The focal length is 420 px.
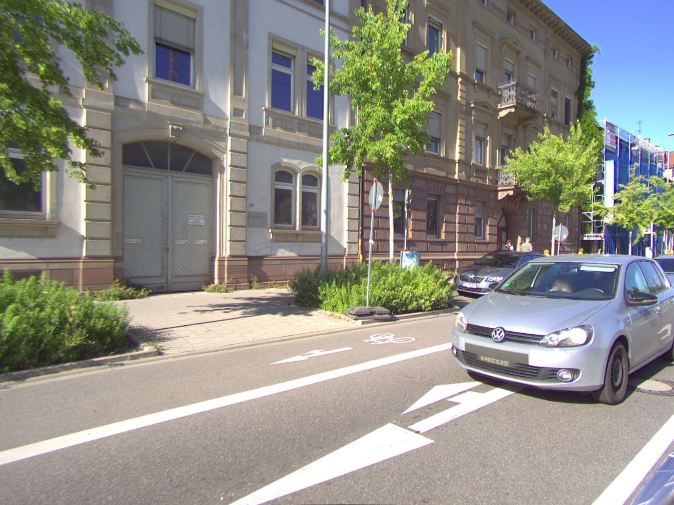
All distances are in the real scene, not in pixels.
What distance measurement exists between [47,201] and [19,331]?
5.75m

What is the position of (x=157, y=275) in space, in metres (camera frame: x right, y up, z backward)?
(-4.90, -0.60, -11.57)

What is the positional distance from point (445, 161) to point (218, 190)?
10861 mm

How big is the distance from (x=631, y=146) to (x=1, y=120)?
120 feet

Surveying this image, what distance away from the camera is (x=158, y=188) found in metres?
11.5

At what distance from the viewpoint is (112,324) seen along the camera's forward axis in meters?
6.22

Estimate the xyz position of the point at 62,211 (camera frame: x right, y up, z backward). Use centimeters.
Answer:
(-632, 90, -981)

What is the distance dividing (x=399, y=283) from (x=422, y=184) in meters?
8.94

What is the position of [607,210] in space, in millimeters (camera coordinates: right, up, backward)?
(16556, 2476, -25142)

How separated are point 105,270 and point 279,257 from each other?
4.93m

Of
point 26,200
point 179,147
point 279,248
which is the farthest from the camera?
point 279,248

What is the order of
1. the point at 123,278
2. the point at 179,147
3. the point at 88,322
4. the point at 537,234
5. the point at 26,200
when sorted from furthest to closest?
the point at 537,234 → the point at 179,147 → the point at 123,278 → the point at 26,200 → the point at 88,322

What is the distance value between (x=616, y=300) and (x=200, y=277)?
10.6 meters

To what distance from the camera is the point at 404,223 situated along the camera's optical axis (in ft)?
57.3

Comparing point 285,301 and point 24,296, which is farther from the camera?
point 285,301

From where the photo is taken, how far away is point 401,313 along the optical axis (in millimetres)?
9600

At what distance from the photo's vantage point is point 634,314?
14.5ft

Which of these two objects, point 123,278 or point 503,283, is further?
point 123,278

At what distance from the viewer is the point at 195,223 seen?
12.2 m

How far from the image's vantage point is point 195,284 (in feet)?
40.0

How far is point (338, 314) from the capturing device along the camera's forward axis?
891cm

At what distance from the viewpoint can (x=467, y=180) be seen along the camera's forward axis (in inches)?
766

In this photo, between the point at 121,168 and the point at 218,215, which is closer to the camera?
the point at 121,168
